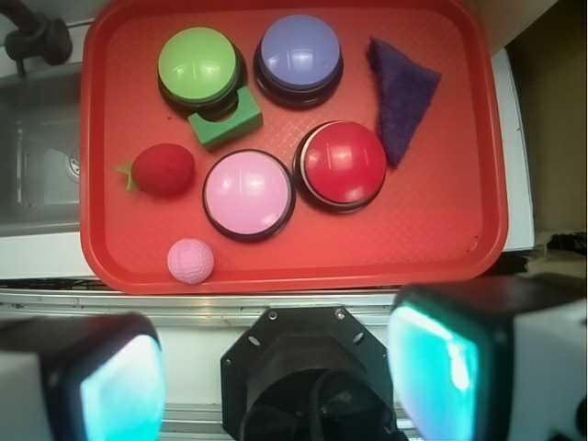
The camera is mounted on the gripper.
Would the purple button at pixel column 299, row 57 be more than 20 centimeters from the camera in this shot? Yes.
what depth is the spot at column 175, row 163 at 27.9 centimeters.
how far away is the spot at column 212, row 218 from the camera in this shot 28.3 centimeters.
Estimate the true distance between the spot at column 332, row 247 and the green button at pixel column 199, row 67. 21.4 centimeters.
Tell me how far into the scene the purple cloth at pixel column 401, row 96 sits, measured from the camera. 29.1 centimeters.
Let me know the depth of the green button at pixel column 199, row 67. 27.6 centimeters.
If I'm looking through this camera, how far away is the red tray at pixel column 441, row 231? 30.6 centimeters.
